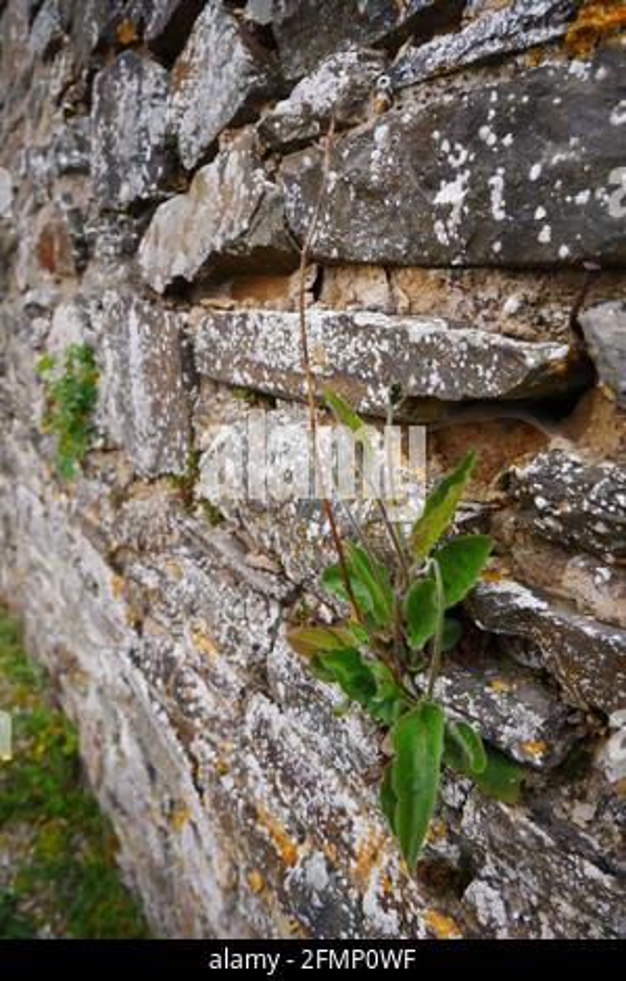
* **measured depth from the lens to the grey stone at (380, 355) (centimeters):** 61.4
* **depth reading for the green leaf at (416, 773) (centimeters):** 55.9
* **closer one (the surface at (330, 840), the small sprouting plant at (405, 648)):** small sprouting plant at (405, 648)
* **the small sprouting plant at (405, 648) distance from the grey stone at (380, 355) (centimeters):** 18.4
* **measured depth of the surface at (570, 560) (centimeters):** 55.4
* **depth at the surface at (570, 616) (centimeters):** 54.3
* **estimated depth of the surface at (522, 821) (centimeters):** 58.9
